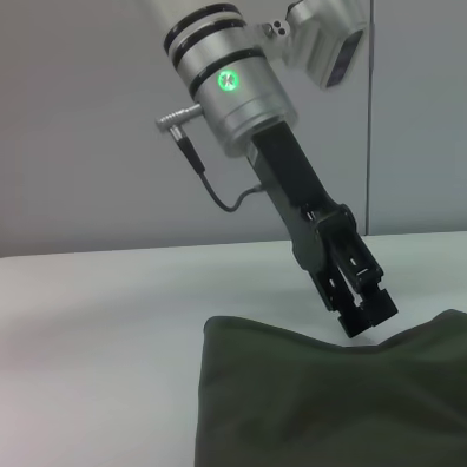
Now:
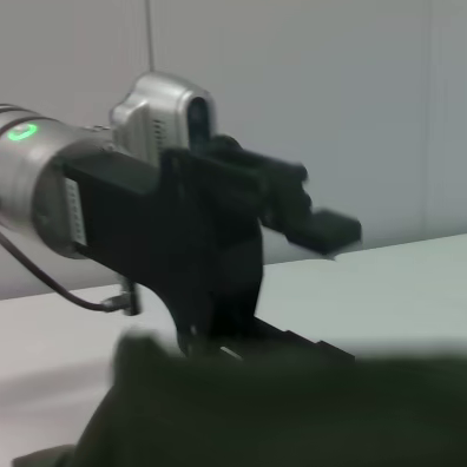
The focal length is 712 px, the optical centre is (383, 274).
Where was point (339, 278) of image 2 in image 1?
out of view
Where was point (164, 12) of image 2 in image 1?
out of view
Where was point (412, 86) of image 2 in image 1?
out of view
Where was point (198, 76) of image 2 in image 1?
[420, 21]
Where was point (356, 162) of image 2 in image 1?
out of view
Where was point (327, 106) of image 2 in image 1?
out of view
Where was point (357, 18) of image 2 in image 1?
out of view
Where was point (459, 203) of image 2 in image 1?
out of view
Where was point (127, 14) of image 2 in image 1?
out of view
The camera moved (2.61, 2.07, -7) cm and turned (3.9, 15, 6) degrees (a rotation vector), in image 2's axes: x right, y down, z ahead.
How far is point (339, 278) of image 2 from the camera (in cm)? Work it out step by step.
Same point in image 1: out of view, so can't triangulate
Depth by eye: about 84.2 cm
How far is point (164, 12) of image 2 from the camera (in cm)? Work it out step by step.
Same point in image 1: out of view, so can't triangulate
Depth by eye: about 80.4 cm
